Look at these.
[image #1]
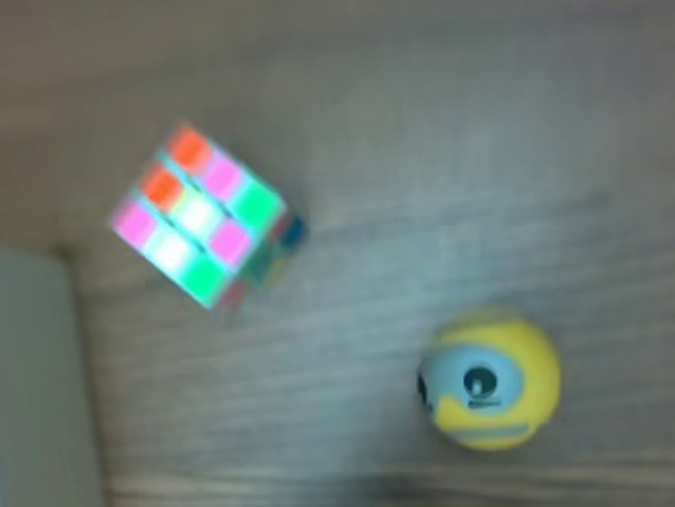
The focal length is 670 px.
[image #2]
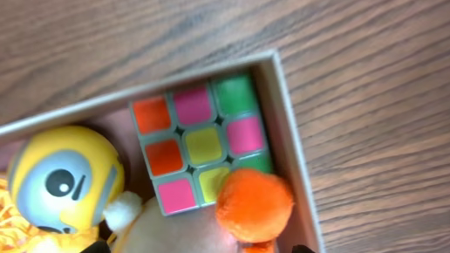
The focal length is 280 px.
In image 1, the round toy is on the right.
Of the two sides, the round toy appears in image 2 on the left.
